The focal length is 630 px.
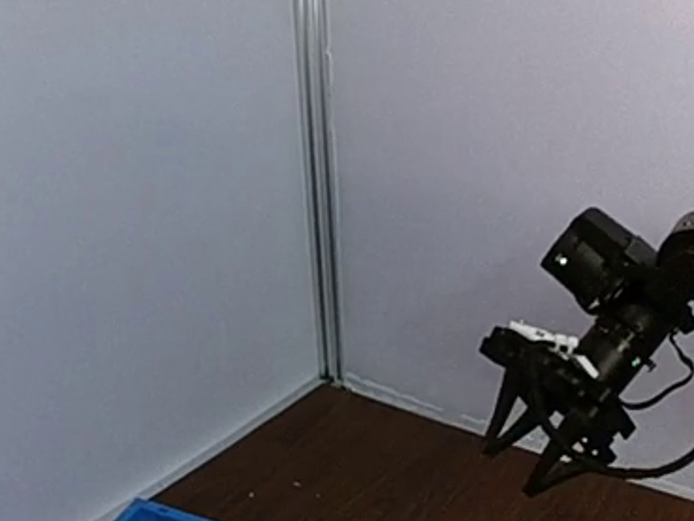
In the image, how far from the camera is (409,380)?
96.6 centimetres

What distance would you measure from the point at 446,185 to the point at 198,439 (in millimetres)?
483

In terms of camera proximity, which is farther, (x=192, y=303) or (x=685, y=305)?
(x=192, y=303)

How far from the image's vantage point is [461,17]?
745 millimetres

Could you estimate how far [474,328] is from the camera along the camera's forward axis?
867 mm

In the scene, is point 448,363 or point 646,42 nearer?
point 646,42

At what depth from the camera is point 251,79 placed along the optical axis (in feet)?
2.681

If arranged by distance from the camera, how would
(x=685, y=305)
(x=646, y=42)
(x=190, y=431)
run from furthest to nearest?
(x=190, y=431)
(x=646, y=42)
(x=685, y=305)

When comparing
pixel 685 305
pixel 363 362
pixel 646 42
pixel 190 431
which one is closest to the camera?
pixel 685 305

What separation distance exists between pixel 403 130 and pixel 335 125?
0.116m

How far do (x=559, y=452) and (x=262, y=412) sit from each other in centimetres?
56.0

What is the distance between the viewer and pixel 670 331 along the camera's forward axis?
483mm

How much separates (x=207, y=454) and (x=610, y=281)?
0.589 metres

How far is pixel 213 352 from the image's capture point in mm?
835

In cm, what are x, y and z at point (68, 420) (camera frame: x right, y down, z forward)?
(-31.8, 18.2, 66.1)

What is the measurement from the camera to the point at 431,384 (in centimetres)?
94.0

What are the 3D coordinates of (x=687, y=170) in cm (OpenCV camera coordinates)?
(37.9, -10.3, 63.3)

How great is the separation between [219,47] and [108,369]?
42.0cm

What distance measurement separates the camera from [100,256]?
0.674 metres

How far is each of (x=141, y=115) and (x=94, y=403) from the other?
1.114 ft

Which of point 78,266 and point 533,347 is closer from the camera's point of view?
point 533,347

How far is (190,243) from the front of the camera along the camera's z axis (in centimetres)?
77.9

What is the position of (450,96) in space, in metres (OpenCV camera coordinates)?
(0.133, -0.210, 0.788)
